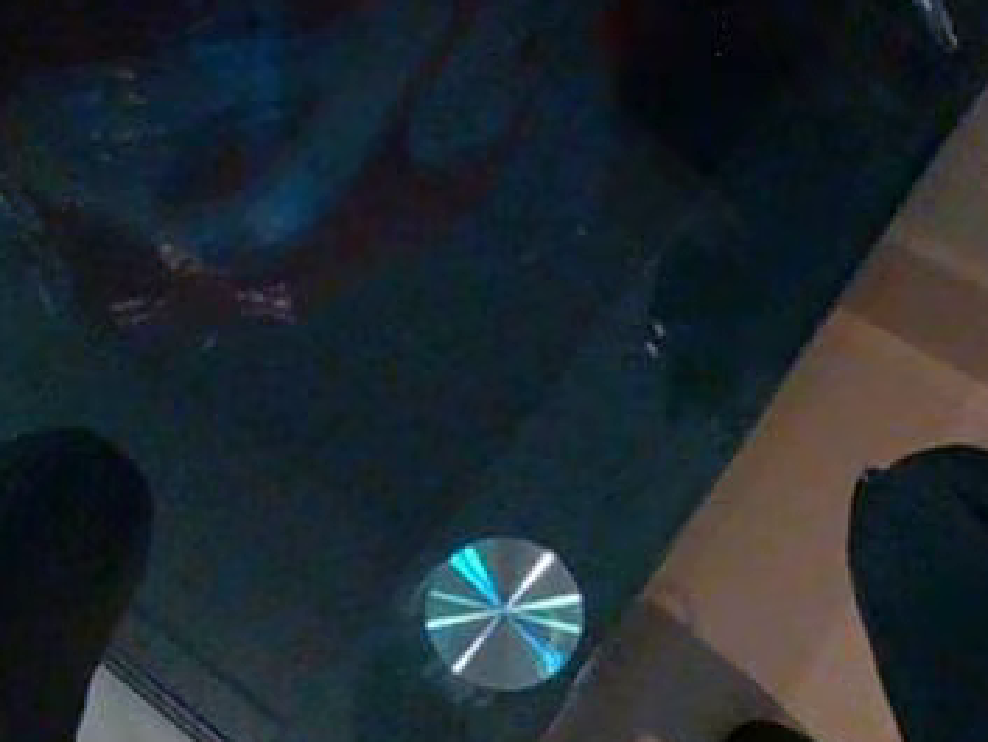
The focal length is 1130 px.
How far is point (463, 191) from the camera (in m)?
0.24
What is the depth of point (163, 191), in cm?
24.7
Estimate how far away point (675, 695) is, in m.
0.75
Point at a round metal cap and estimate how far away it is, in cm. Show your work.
Pixel: (499, 603)
Opposite edges: (424, 614), (583, 614)
Apparent size = 583 − 424 = 159 px
Physical size ≈ 2.9 cm
Distance from the camera = focal length × physical size ÷ apparent size = 1130 × 2.9 ÷ 159 = 20.6 cm
